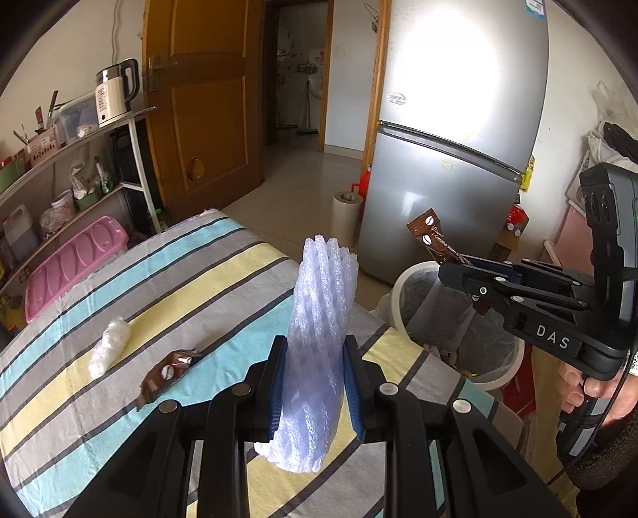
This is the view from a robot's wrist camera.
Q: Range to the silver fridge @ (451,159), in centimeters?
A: 57.1 cm
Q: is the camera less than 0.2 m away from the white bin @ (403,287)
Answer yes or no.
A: No
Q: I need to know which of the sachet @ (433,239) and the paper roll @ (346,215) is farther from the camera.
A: The paper roll
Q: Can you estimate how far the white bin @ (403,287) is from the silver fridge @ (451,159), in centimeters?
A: 48.8 cm
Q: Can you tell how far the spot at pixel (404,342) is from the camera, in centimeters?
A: 23.6 cm
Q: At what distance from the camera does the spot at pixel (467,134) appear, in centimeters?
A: 50.5 cm
